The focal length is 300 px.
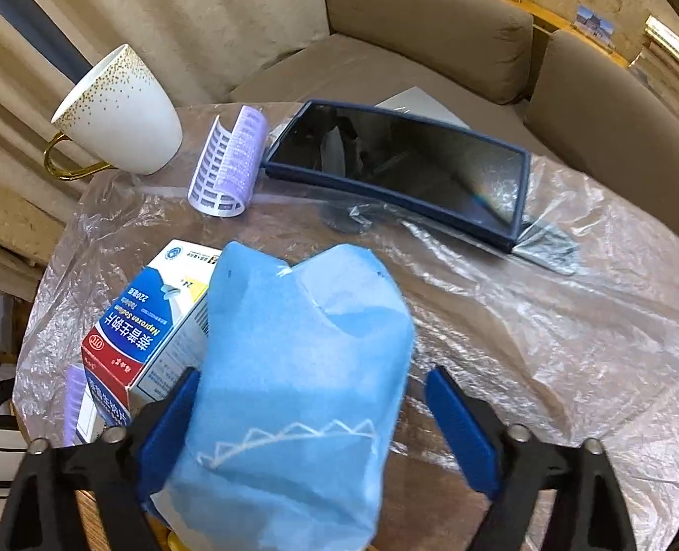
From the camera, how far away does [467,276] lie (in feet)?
0.465

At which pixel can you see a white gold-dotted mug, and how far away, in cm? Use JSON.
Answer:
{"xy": [119, 107], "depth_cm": 15.7}

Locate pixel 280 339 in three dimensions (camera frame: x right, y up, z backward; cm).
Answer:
(-1.8, -1.9, -9.0)

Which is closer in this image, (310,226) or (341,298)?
(341,298)

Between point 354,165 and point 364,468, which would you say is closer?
point 364,468

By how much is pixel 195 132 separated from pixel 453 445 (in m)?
0.288

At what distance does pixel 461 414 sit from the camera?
81mm

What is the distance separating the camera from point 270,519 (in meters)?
0.063

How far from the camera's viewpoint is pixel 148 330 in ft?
0.332

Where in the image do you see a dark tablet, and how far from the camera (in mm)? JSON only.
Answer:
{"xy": [406, 168], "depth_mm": 157}

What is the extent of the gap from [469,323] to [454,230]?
0.047 m

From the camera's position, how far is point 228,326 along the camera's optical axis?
93 mm

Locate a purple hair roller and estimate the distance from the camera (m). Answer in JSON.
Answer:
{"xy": [229, 162], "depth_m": 0.159}

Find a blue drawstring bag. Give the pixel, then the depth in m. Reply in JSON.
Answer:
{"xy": [293, 404], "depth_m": 0.079}

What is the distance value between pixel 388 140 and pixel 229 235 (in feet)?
0.373

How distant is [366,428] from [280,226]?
12.7 centimetres

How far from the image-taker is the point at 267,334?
91 millimetres

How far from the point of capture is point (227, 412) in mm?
77

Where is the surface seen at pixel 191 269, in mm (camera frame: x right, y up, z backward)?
(-64, 3, -121)

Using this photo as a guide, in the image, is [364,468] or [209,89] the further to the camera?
[209,89]

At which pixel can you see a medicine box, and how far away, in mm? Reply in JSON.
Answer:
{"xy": [144, 334], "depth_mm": 100}

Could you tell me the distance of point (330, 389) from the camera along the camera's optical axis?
0.272ft
